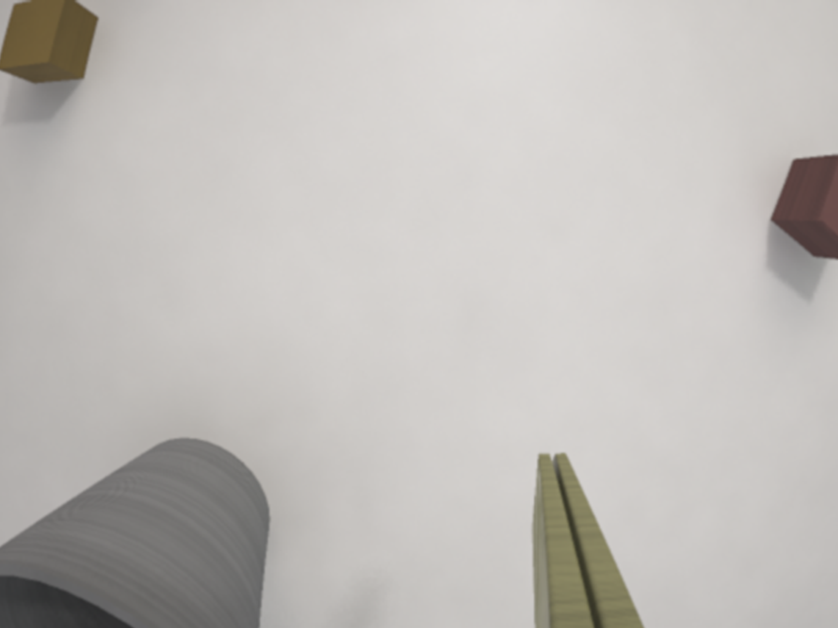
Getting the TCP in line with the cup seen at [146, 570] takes 87 mm left and 23 mm down.
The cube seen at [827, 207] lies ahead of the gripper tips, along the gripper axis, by 101 mm.
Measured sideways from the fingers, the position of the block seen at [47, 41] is 159 mm left.
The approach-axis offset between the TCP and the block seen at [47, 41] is 76 mm.
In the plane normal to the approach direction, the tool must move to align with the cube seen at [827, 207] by 126 mm right and 49 mm up.
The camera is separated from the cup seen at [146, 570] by 100 mm.
